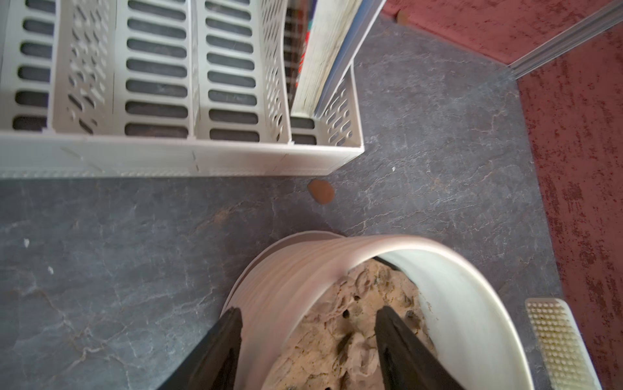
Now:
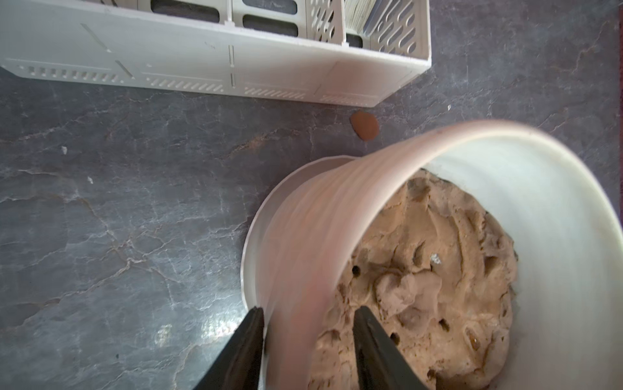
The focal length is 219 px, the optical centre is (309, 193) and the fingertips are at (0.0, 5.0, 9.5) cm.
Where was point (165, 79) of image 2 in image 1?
[134, 171]
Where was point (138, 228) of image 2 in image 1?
[97, 314]
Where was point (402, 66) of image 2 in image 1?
[341, 153]
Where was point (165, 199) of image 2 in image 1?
[129, 280]
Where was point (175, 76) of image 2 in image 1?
[143, 168]
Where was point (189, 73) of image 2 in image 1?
[158, 166]
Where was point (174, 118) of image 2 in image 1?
[142, 202]
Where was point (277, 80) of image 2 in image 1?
[238, 166]
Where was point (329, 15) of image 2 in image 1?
[279, 116]
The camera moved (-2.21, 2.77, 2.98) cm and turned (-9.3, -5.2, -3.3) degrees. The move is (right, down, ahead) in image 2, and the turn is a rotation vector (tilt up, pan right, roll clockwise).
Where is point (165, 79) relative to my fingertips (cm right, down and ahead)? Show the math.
Same point in image 1: (134, 171)
Lens distortion: small, but non-square pixels can throw off triangulation
Depth by eye: about 18.7 cm
Right of the camera: about -12.3 cm
Down from the camera: about -9.1 cm
Offset = (right, down, depth) - fingertips = (-12.3, -9.1, 18.7) - (0.0, 5.0, 9.5) = (-12.3, -14.1, 9.2) cm
Between the fingers? no
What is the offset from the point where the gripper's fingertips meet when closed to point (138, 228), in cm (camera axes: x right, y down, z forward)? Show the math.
Same point in image 1: (97, 314)
Lens distortion: small, but non-square pixels can throw off triangulation
Depth by eye: about 19.5 cm
Right of the camera: about -15.3 cm
Down from the camera: about 2.9 cm
Offset = (right, down, depth) - fingertips = (-15.3, 2.9, 19.5) - (0.0, 5.0, 9.5) = (-15.3, -2.1, 10.0) cm
Between the fingers? no
